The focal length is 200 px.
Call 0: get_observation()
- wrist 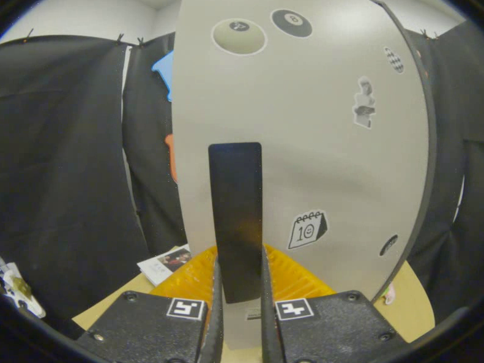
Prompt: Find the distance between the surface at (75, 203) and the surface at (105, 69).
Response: ~864 millimeters

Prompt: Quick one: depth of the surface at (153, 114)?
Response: ~873 millimeters

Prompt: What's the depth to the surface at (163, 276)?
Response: ~564 millimeters

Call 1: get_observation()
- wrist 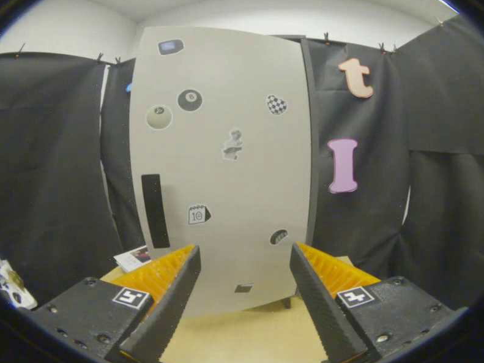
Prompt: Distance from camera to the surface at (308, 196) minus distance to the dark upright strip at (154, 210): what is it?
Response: ~124 millimeters

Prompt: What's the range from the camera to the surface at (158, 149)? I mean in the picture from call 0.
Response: ~891 millimeters

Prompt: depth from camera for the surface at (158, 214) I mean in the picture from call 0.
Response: ~964 millimeters

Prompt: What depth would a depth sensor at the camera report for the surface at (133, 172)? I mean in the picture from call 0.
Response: ~939 millimeters

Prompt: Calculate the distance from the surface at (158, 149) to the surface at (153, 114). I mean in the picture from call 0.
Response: ~213 millimeters

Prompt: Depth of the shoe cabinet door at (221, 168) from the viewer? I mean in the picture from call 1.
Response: ~341 millimeters

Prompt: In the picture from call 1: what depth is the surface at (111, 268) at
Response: ~1002 millimeters

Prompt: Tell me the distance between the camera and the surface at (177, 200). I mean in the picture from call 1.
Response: ~317 millimeters

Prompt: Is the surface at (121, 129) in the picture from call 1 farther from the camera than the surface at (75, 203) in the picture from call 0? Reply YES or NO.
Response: YES

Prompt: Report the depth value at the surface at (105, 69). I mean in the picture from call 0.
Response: ~729 millimeters

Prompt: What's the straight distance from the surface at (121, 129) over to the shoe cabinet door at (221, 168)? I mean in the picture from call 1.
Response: ~1013 millimeters

